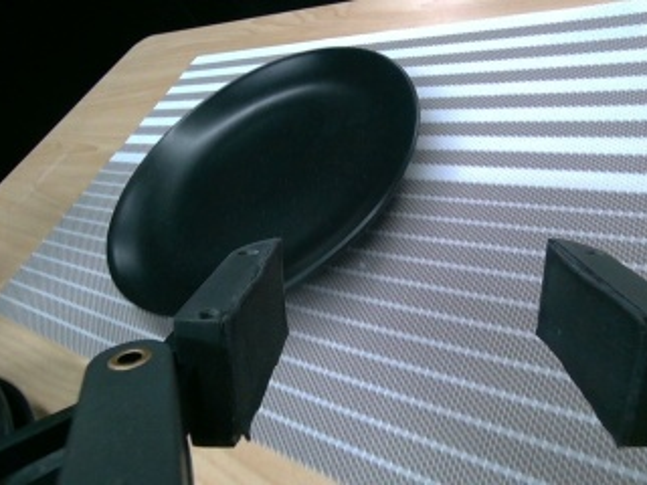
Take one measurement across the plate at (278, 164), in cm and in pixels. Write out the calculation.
Physical size: about 20.2 cm
Opposite edges: (127, 295), (399, 69)
Size in pixels = sqrt((399 - 127)^2 + (295 - 69)^2) = 354 px
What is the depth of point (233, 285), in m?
0.079
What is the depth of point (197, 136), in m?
0.329
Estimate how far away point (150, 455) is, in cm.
4.9
